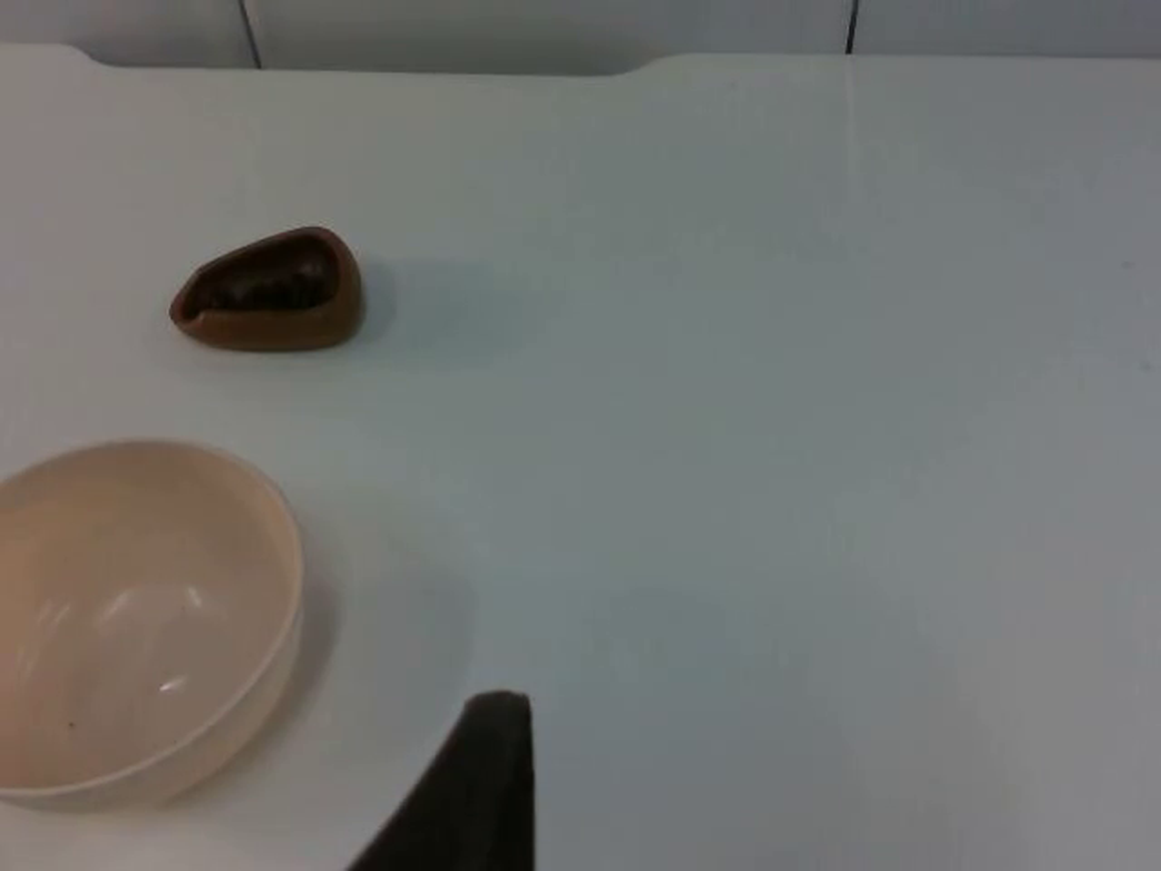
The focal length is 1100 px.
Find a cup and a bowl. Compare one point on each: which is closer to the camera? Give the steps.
Cup: at (269, 293), depth ≈ 56.8 cm
Bowl: at (136, 617), depth ≈ 46.1 cm
Compare the depths: 46.1 < 56.8
Closer to the camera: bowl
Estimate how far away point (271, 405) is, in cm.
54.0
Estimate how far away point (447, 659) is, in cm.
44.3
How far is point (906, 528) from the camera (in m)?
0.48
